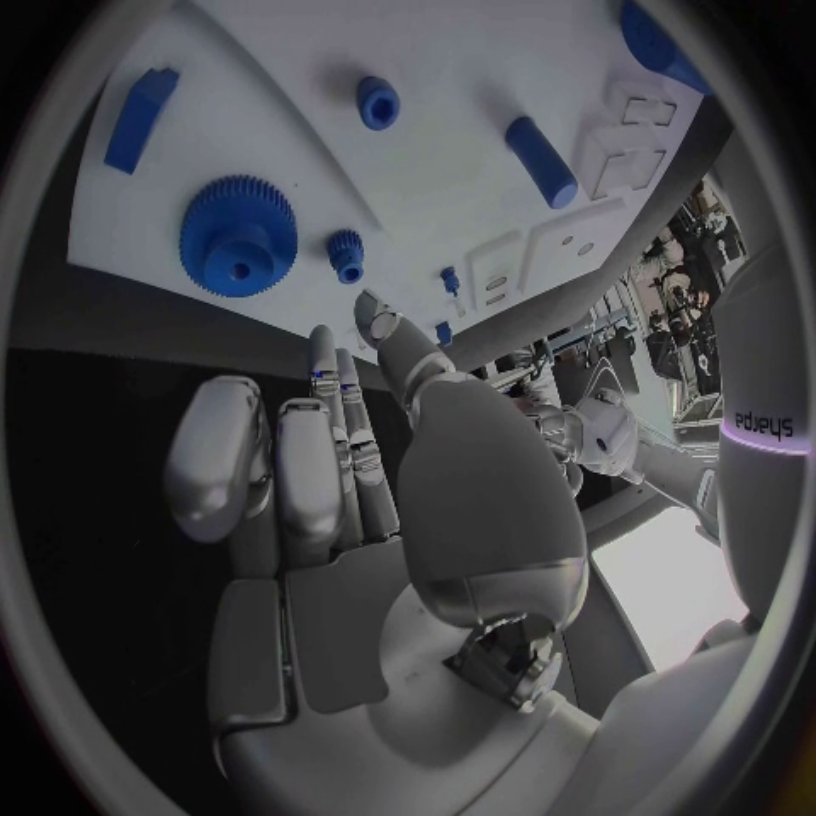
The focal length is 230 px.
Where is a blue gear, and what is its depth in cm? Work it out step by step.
Position in the image: (347, 254)
Edge pixels: (345, 230), (345, 283)
Size in the image = 283 - 230 = 53 px
Actual size: about 2.6 cm
Distance = focal length * actual size / size in the image = 230 * 2.6 / 53 = 11.3 cm
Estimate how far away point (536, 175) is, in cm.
6.9
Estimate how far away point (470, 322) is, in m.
0.321
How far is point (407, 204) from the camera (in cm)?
11.3
